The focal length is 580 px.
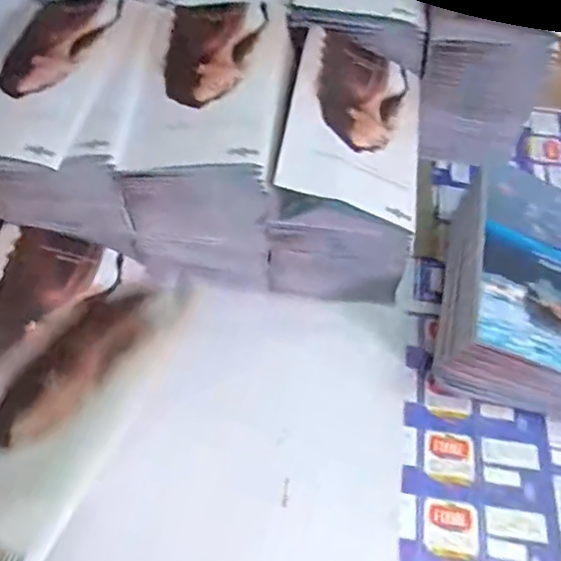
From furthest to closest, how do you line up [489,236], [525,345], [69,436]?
1. [489,236]
2. [525,345]
3. [69,436]

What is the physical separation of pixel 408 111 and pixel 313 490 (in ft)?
0.981

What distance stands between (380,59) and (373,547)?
378 mm

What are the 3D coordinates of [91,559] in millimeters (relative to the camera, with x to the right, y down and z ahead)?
(-113, 168, 346)

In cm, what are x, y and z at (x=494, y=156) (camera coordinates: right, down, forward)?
(17.5, -10.1, 47.3)

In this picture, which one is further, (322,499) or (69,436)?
(322,499)

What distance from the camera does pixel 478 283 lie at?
0.400 meters

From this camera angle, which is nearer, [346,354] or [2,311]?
[2,311]

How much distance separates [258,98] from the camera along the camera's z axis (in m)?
0.413

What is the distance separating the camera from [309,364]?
0.437m

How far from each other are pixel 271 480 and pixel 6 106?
32.1 cm

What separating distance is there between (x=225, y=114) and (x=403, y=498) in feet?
0.963

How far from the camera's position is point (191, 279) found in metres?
0.442

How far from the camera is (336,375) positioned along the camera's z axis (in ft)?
1.434

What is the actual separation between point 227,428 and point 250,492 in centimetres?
4.6

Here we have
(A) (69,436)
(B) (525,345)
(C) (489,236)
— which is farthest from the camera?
(C) (489,236)

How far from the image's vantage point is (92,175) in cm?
40.2

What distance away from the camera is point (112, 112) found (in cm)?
40.3

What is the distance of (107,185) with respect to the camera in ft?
1.336

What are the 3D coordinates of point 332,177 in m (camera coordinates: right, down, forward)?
(0.035, -0.070, 0.395)

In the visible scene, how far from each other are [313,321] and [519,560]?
0.215 meters

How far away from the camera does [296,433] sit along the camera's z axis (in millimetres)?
415
